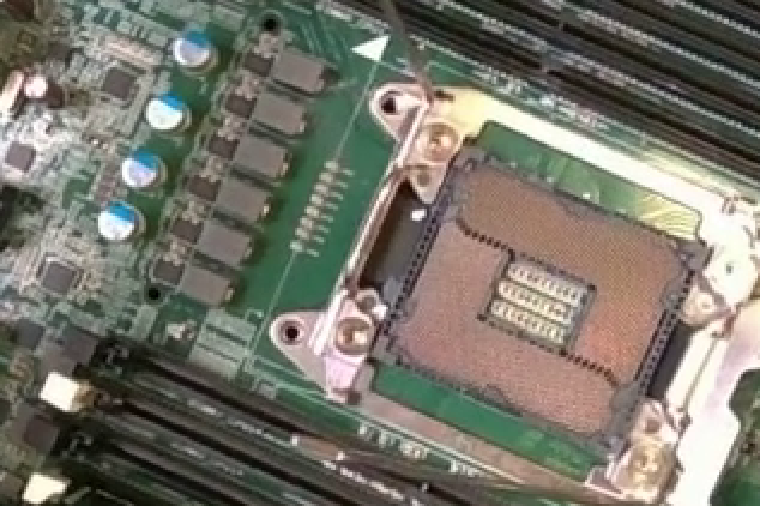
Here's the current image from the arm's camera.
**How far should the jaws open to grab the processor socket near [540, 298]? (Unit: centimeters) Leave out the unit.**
5.8

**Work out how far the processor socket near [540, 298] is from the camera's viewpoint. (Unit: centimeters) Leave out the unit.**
21.1

